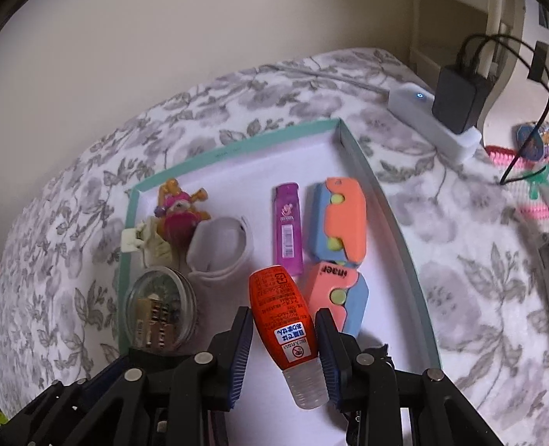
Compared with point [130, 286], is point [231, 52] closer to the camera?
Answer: No.
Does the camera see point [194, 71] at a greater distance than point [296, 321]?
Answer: Yes.
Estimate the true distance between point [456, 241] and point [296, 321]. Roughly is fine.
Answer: 16cm.
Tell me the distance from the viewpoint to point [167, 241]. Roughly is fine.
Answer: 19cm.
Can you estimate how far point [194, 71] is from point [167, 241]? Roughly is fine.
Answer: 36cm.
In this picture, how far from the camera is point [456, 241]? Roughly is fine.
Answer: 16cm.
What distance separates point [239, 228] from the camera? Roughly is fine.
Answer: 20cm.
